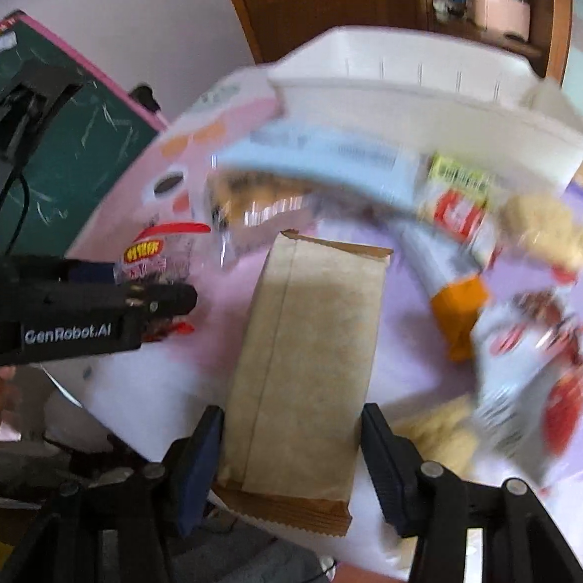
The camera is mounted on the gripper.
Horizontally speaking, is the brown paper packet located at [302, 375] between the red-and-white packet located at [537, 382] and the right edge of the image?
no
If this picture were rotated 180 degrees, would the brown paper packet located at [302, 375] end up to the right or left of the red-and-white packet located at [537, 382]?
right
